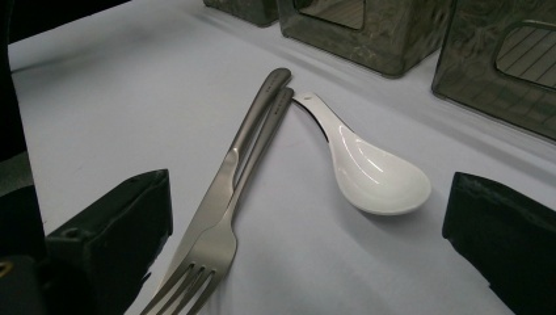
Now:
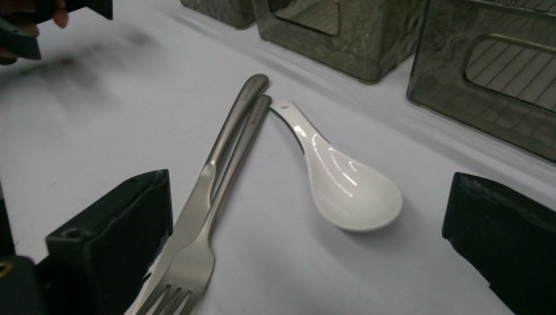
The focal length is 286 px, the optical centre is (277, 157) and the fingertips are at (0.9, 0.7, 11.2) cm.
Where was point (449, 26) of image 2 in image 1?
[479, 16]
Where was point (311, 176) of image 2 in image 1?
[336, 164]
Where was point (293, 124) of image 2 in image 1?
[316, 114]
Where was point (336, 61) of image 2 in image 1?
[359, 56]
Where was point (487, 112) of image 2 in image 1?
[517, 104]
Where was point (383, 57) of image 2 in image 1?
[407, 52]
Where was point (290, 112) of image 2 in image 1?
[314, 103]
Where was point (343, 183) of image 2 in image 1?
[369, 171]
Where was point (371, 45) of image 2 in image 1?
[396, 39]
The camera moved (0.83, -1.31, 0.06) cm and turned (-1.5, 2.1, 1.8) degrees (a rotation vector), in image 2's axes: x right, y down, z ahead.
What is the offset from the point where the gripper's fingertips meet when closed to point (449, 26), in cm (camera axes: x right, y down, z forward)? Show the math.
Match in image 1: (479, 16)
Lens distortion: small
Without the rotation = (479, 16) rotated by (1.5, -2.1, -1.8) degrees = (462, 4)
Parallax in y = 4 - 26 = -22 px
Pixels from centre = 4 - 157 = -153 px
Depth = (focal length × move down - pixels from centre × move ahead) / parallax = (286 × (-1.31) - (-153) × 0.06) / (-22) = (-374.66 - (-9.18)) / (-22) = -365.48 / (-22) = 16.6 cm
Right of the camera ≈ 10.1 cm
Down from the camera ≈ -7.7 cm
From the fingertips = (right, down, depth) - fingertips = (10.1, -7.7, 16.6) - (0.9, 0.7, 11.2) = (9.2, -8.4, 5.4) cm
Is that point where the fingertips would close? no
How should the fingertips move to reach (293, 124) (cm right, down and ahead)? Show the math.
Match in image 1: (316, 114)
Lens distortion: small
Without the rotation = (316, 114) rotated by (1.5, -2.1, -1.8) degrees = (304, 105)
Parallax in y = 105 - 124 = -19 px
Pixels from centre = 105 - 157 = -52 px
Depth = (focal length × move down - pixels from centre × move ahead) / parallax = (286 × (-1.31) - (-52) × 0.06) / (-19) = (-374.66 - (-3.12)) / (-19) = -371.54 / (-19) = 19.6 cm
Right of the camera = (x - centre x) × depth / focal length = (293 - 277) × 19.6 / 286 = 1.1 cm
Down from the camera = (y - centre y) × depth / focal length = (124 - 157) × 19.6 / 286 = -2.3 cm
From the fingertips = (right, down, depth) - fingertips = (1.1, -2.3, 19.6) - (0.9, 0.7, 11.2) = (0.2, -3.0, 8.4) cm
Is that point where the fingertips would close? no
